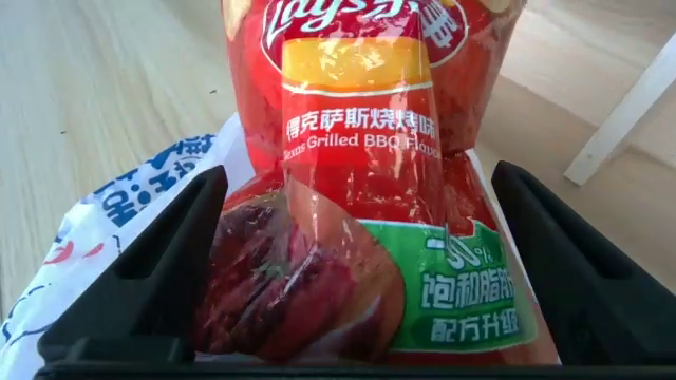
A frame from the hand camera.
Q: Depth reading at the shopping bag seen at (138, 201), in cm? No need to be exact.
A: 22cm
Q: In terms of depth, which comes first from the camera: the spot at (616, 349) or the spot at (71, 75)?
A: the spot at (616, 349)
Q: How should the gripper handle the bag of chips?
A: Grip it gently so the chips inside aren't crushed and the bag doesn't burst.
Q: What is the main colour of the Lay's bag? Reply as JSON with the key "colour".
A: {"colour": "red"}
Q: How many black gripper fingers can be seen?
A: Two fingers
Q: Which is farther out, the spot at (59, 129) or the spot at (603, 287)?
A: the spot at (59, 129)
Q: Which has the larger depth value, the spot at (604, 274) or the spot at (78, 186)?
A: the spot at (78, 186)
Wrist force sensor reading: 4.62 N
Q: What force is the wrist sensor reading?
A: 4.62 N
